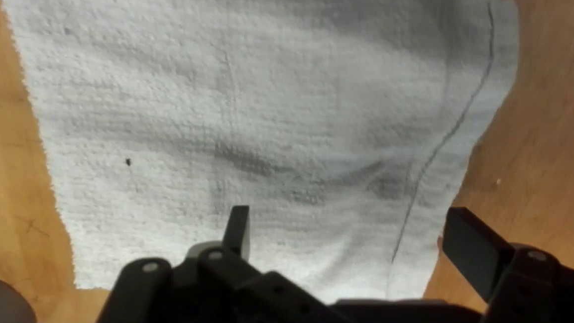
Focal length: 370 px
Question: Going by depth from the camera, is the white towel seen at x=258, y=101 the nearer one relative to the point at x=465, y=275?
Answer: No.

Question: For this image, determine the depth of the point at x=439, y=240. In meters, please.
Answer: 0.217 m.

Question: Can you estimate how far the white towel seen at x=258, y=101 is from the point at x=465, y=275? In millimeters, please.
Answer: 116 mm.

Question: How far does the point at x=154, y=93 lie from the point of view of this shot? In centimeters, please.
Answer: 17.6 cm.

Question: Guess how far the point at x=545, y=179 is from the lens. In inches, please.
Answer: 7.6 in.

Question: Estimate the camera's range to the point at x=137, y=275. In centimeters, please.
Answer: 10.1 cm.

